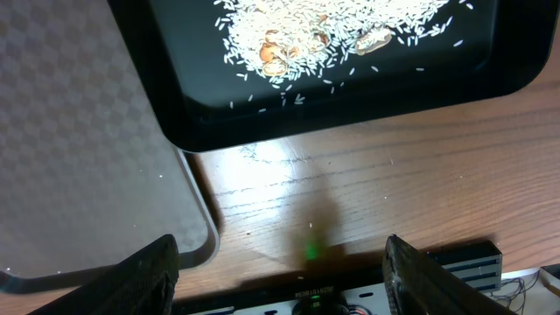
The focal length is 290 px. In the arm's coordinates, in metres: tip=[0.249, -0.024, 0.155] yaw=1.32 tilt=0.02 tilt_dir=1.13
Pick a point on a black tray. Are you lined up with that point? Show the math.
Black tray: at (350, 96)
Going straight down, the gripper lands at: (275, 122)
Offset right in the image ≈ 0.063 m
Offset up in the image ≈ 0.018 m
Image right, in the arm's axes = (cos(yaw), sin(yaw)) = (cos(1.32), sin(1.32)) = (0.248, 0.969)
Image up, in the arm's axes = (-sin(yaw), cos(yaw)) = (-0.969, 0.248)
Move = offset right · image right + offset up · image up = 0.063 · (0.248, 0.969) + 0.018 · (-0.969, 0.248) = (-0.002, 0.066) m
Target = tip + move = (0.249, -0.024) + (-0.002, 0.066) = (0.247, 0.042) m
Length of the move = √((-0.002)² + 0.066²) = 0.066 m
Lined up (within 0.02 m)? 0.066 ≥ 0.02, so no
